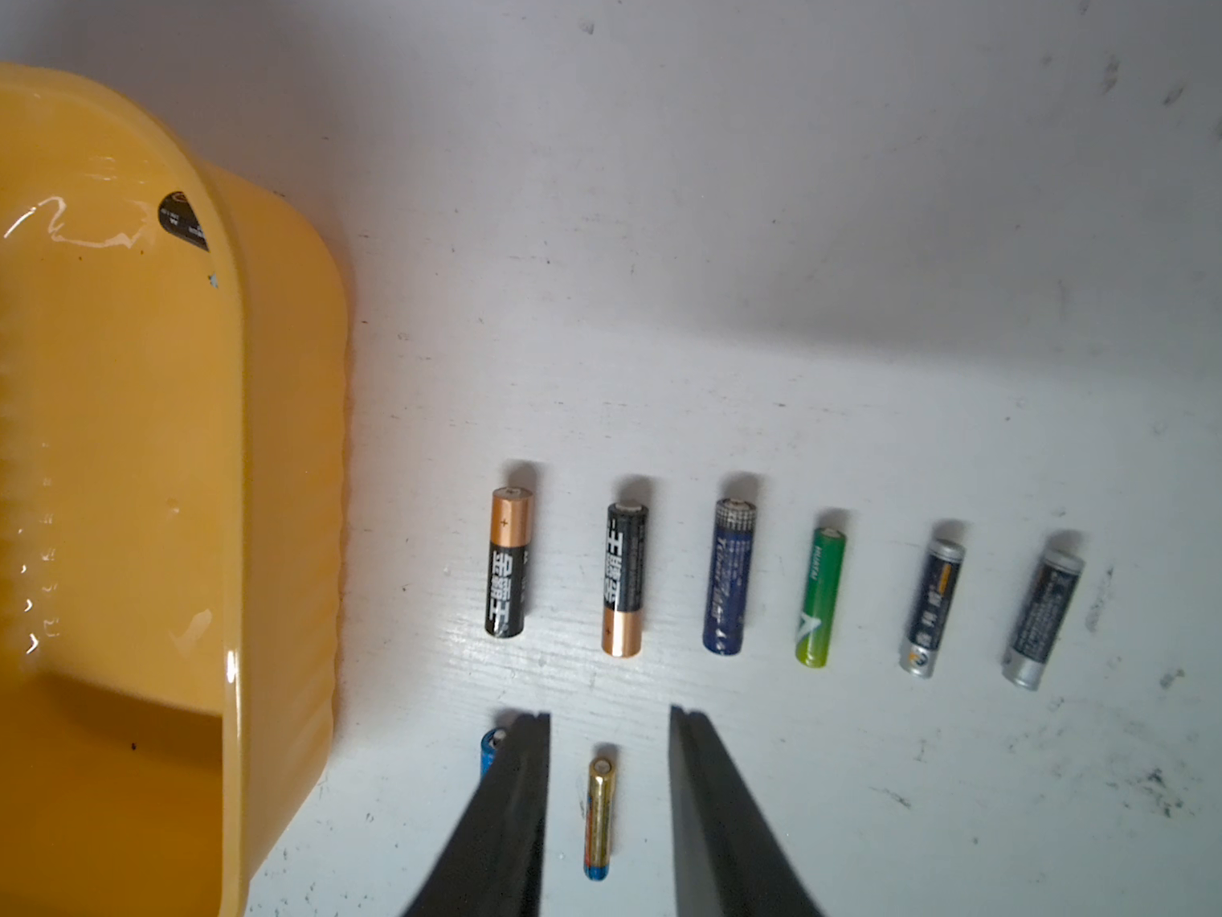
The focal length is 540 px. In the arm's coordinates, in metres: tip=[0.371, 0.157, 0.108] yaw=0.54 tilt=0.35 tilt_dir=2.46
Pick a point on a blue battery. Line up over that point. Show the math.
Blue battery: pixel (733, 511)
Spot straight below the gripper: (635, 563)
Error right in the picture: about 0.031 m
Error up in the picture: about 0.017 m
Picture right, in the arm's axes = (cos(yaw), sin(yaw)) = (cos(0.54), sin(0.54)) = (0.858, 0.514)
Picture up, in the arm's axes = (-sin(yaw), cos(yaw)) = (-0.514, 0.858)
Move = error right * picture right + error up * picture up = 0.031 * (0.858, 0.514) + 0.017 * (-0.514, 0.858) = (0.018, 0.031) m
Target = tip + move = (0.371, 0.157) + (0.018, 0.031) = (0.389, 0.188) m
Length of the move = sqrt(0.018^2 + 0.031^2) = 0.036 m
Lined up before moving (within 0.02 m)? 0.036 >= 0.02, so no
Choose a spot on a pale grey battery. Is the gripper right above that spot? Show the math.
Pale grey battery: pixel (1048, 599)
Spot straight below the gripper: (635, 563)
Error right in the picture: about 0.128 m
Error up in the picture: about -0.006 m
Picture right, in the arm's axes = (cos(yaw), sin(yaw)) = (cos(0.54), sin(0.54)) = (0.858, 0.514)
Picture up, in the arm's axes = (-sin(yaw), cos(yaw)) = (-0.514, 0.858)
Move = error right * picture right + error up * picture up = 0.128 * (0.858, 0.514) + (-0.006) * (-0.514, 0.858) = (0.113, 0.061) m
Target = tip + move = (0.371, 0.157) + (0.113, 0.061) = (0.484, 0.218) m
Length of the move = sqrt(0.113^2 + 0.061^2) = 0.128 m
Lined up (within 0.02 m)? 0.128 >= 0.02, so no
